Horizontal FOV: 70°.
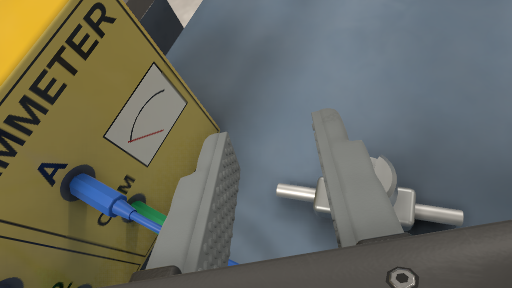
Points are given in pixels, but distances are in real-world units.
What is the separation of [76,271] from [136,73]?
123 mm

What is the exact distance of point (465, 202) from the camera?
0.788 feet

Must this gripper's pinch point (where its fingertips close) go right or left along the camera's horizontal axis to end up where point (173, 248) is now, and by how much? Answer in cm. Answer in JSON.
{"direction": "left", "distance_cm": 2.9}

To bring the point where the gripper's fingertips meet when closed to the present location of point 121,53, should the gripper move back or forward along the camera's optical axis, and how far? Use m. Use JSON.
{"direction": "forward", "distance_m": 0.035}

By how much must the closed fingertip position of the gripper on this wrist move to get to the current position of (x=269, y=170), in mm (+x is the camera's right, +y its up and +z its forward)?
(3, -22, 131)

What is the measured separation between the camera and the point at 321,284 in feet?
0.192

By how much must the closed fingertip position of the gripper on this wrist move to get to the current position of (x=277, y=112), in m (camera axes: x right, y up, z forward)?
(0.010, 0.025, 0.150)

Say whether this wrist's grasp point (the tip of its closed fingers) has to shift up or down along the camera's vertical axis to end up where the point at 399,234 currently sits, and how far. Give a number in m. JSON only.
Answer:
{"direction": "down", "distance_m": 0.020}

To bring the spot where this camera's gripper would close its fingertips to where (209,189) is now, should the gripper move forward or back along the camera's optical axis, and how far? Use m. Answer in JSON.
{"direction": "back", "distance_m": 0.037}

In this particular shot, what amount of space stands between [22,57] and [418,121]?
24.9 cm

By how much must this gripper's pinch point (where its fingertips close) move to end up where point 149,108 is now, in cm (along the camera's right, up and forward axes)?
(-7.2, 2.1, 6.8)

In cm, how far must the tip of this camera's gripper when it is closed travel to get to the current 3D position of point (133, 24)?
10.0

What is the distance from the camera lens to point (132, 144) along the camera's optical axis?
8.63 inches

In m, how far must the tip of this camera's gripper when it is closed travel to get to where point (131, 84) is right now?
0.097

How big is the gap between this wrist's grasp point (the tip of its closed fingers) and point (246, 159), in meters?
0.141

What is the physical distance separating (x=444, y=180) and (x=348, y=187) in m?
0.185

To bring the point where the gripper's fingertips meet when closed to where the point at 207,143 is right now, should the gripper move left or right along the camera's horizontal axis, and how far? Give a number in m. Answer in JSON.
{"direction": "left", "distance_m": 0.027}

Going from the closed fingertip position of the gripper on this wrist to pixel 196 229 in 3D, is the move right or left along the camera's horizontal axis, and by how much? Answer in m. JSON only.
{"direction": "left", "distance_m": 0.024}

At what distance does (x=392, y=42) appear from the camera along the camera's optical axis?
30.3cm

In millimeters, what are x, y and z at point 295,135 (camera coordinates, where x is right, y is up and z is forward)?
(32, 7, 290)
